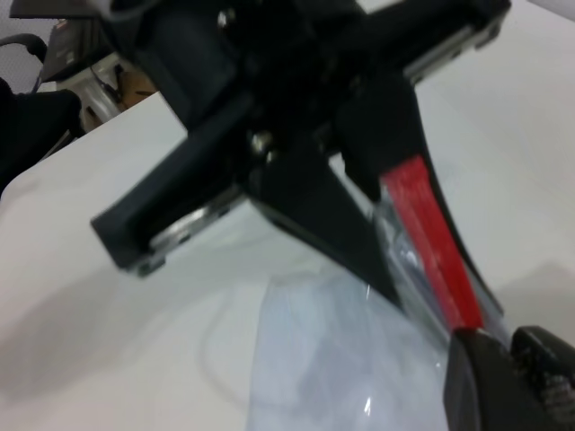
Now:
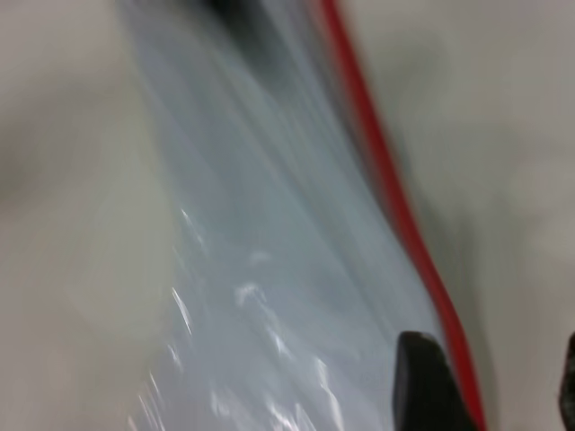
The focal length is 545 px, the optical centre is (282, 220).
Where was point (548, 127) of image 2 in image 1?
out of view
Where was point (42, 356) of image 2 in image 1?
out of view
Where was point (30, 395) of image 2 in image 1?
out of view
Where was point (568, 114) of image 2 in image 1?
out of view
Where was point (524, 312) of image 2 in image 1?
out of view
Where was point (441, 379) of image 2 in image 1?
on the gripper
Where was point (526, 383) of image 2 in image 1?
out of view
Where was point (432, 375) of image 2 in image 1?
on the gripper
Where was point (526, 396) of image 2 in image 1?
out of view
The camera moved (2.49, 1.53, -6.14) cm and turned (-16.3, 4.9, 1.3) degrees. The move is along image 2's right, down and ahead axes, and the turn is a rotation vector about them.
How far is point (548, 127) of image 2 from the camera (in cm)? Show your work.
In image 1: out of view, so can't triangulate
Estimated depth ~ 29.1 cm
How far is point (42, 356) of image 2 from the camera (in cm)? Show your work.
In image 1: out of view, so can't triangulate
Estimated depth ~ 38.4 cm
